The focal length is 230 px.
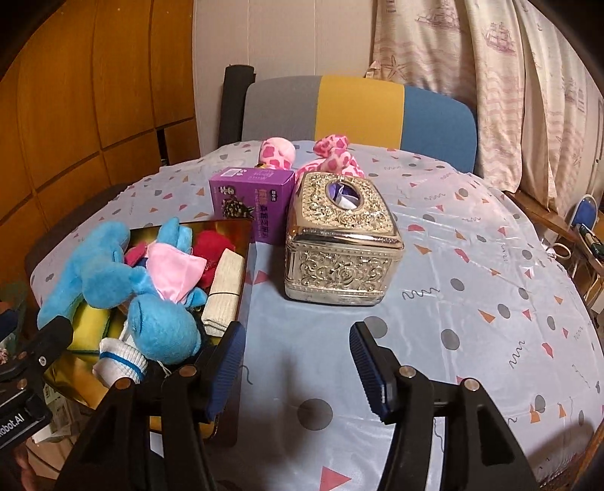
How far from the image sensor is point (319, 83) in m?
0.813

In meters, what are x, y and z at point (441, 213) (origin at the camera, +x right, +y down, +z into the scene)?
(0.339, -0.118, 0.460)

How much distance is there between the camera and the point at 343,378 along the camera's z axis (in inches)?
7.92

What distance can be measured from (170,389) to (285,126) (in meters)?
1.104

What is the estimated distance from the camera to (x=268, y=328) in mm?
244

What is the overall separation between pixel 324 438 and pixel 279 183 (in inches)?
11.58

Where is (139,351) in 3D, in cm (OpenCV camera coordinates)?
(-13.6, 7.5, 15.7)

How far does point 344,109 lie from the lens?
2.712 ft

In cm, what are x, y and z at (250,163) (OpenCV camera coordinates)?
(-14.3, -30.7, 65.5)

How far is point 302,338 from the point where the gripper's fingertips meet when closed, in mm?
115

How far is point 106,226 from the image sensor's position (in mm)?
241

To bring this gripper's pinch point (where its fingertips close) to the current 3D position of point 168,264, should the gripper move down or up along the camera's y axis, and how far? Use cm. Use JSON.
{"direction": "up", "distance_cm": 3.6}

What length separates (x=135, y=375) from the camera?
0.529 ft

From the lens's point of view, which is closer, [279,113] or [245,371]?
[245,371]

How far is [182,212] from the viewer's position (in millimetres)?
450

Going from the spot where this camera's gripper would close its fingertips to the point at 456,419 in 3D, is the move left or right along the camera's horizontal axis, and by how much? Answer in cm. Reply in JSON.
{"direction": "right", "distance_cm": 5.4}

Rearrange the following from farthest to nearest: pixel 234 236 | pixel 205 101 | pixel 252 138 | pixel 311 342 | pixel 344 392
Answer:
pixel 205 101 → pixel 252 138 → pixel 234 236 → pixel 311 342 → pixel 344 392

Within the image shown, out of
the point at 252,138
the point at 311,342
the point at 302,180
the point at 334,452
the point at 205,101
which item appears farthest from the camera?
the point at 205,101

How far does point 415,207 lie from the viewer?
1.578 feet

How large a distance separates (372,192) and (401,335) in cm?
17.9

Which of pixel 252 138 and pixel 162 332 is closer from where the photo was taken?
pixel 162 332

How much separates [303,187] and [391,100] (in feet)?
2.849

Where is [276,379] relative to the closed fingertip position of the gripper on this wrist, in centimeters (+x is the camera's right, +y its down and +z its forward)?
(-2.0, 7.3, 7.1)

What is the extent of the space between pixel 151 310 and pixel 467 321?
0.363 m

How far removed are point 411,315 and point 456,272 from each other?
149 mm

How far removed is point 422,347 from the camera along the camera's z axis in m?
0.224

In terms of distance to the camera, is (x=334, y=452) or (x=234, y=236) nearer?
(x=334, y=452)
